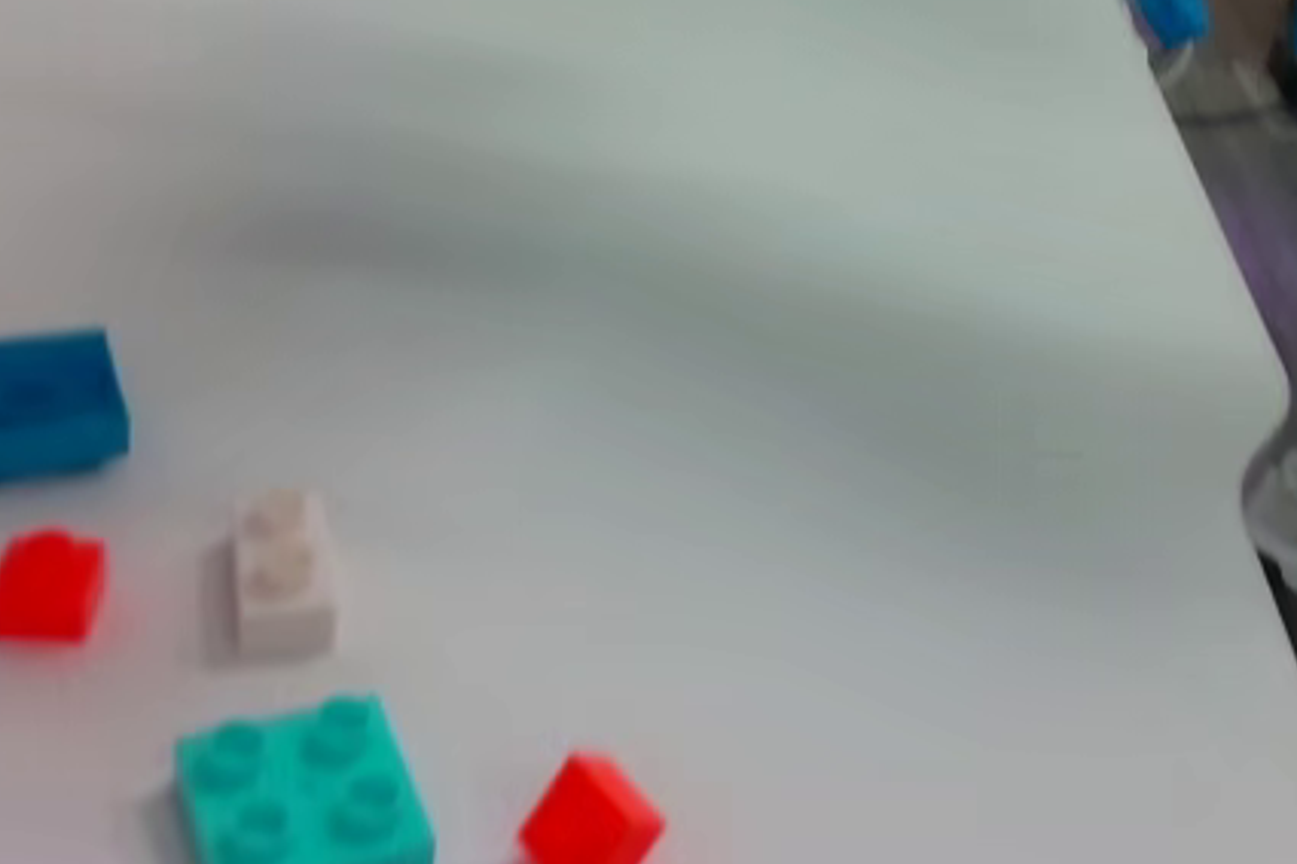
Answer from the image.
Measured across, the small white block located at 282,551 comes to 0.016 m.
The bright red block located at 44,590 appears at a camera distance of 0.308 m.
